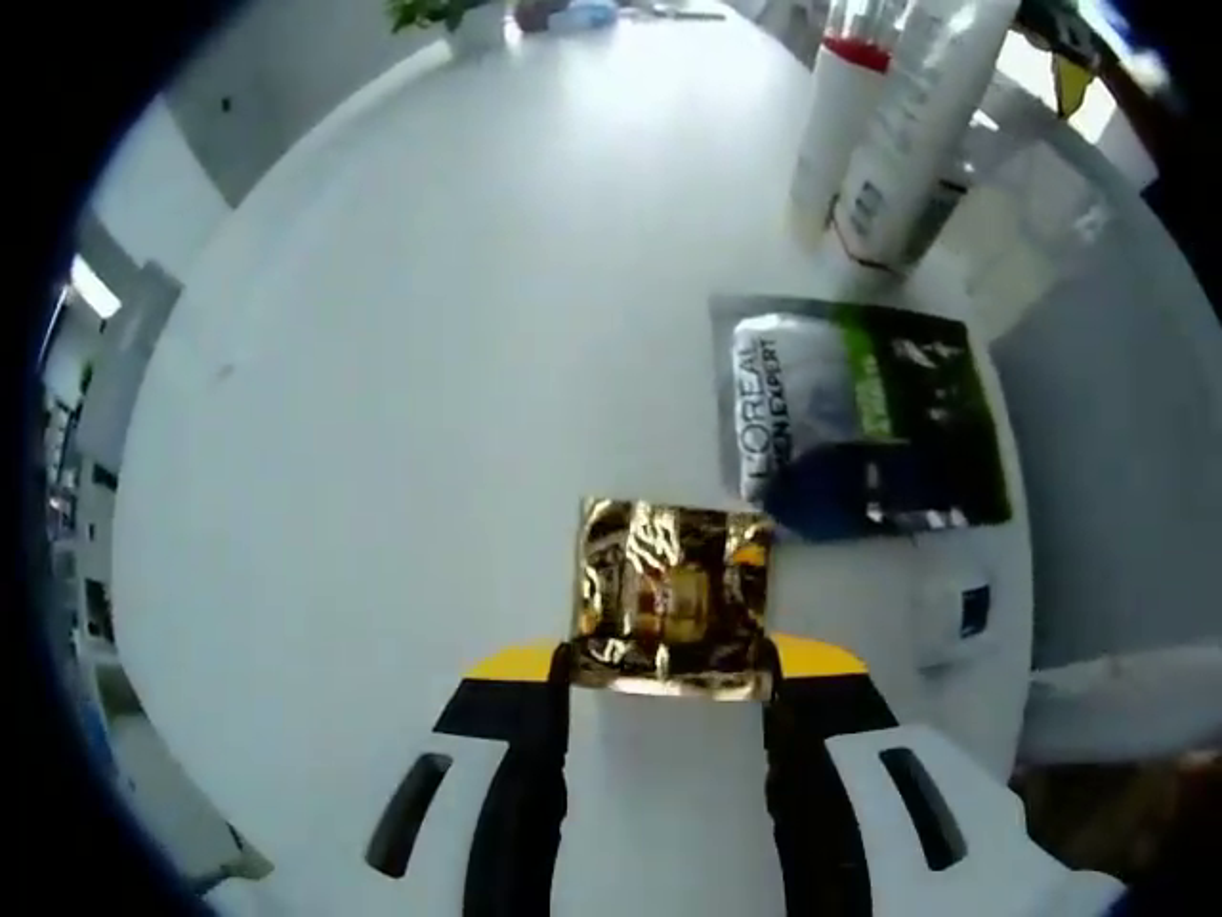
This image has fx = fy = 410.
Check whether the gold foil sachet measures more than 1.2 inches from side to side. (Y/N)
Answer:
Y.
